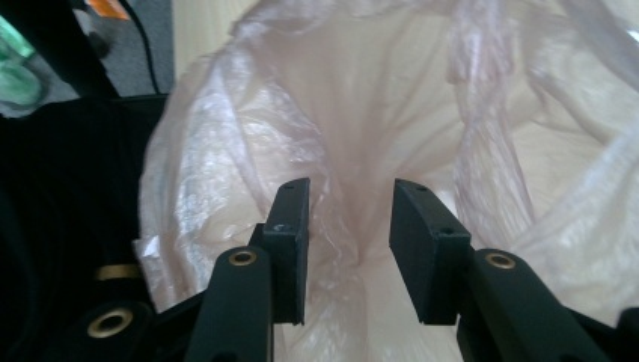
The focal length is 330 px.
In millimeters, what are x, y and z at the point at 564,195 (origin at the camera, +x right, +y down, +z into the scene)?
(193, 11, 256)

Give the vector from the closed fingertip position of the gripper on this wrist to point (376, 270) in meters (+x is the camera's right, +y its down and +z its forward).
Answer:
(0.034, 0.060, 0.132)

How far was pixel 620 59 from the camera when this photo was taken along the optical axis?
28.7cm

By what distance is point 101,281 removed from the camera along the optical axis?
0.31 meters

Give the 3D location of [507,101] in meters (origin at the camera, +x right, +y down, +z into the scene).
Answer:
(0.163, -0.068, 0.281)

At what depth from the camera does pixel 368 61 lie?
28.2 cm

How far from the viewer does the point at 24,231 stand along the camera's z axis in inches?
11.17

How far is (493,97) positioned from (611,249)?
14.4 centimetres

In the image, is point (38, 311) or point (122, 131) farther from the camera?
point (122, 131)

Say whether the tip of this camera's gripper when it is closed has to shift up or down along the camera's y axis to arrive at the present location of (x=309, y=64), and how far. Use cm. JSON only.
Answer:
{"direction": "up", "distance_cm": 10.0}

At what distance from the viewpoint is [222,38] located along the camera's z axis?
0.29m

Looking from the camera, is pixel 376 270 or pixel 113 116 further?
pixel 113 116

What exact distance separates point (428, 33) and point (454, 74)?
0.149ft

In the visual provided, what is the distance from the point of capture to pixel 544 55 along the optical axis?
0.961 feet

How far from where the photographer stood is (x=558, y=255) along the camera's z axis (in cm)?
23.8

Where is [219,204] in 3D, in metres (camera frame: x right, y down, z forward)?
(-0.066, 0.016, 0.217)

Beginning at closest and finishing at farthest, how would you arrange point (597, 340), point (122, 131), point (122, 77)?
point (597, 340) < point (122, 131) < point (122, 77)

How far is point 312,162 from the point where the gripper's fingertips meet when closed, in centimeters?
11.5

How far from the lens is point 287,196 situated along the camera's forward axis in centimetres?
9.5

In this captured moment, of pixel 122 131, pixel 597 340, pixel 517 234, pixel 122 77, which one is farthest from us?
pixel 122 77

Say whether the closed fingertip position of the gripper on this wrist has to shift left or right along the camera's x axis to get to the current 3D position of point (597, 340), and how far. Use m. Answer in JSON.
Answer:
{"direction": "right", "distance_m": 0.043}

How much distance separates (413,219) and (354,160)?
6.99 inches

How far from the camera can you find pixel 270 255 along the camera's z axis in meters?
0.07

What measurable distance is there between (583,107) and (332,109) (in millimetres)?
216

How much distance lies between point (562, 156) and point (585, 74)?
82mm

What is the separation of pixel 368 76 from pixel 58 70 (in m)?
0.44

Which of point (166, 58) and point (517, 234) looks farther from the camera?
point (166, 58)
